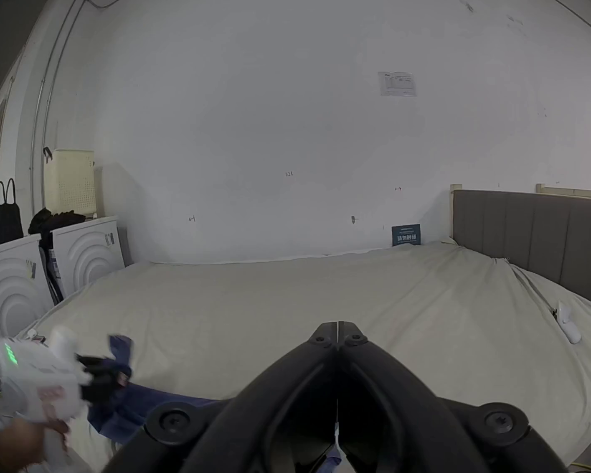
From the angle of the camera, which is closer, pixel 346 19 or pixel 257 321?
pixel 257 321

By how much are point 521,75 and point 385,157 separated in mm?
1341

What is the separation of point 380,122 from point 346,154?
0.274 metres

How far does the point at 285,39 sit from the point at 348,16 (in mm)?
439

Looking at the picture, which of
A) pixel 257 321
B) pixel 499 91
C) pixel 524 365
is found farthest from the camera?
pixel 499 91

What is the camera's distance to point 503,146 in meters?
1.047

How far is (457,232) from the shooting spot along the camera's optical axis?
1.090m

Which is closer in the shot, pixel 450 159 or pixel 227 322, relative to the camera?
pixel 227 322

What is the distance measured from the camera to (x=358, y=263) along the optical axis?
42.36 inches

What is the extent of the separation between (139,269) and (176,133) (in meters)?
0.881

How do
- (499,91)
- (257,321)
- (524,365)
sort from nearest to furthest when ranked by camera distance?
(524,365) → (257,321) → (499,91)

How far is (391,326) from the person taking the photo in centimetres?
54.8

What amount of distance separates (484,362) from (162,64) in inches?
88.47

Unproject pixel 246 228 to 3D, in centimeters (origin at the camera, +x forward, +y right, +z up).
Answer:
(140.2, -29.3, 4.7)

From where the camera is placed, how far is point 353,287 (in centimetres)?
81.9

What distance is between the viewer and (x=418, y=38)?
992mm

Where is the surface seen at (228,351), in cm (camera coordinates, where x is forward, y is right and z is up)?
(54.0, -17.6, -28.4)

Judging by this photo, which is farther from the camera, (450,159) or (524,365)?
(450,159)

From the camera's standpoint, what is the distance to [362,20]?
102.6cm

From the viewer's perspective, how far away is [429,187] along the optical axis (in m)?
1.200

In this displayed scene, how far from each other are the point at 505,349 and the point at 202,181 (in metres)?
1.582

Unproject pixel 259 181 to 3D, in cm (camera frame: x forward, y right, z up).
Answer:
(133.5, -21.4, 31.4)

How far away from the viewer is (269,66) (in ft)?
3.883
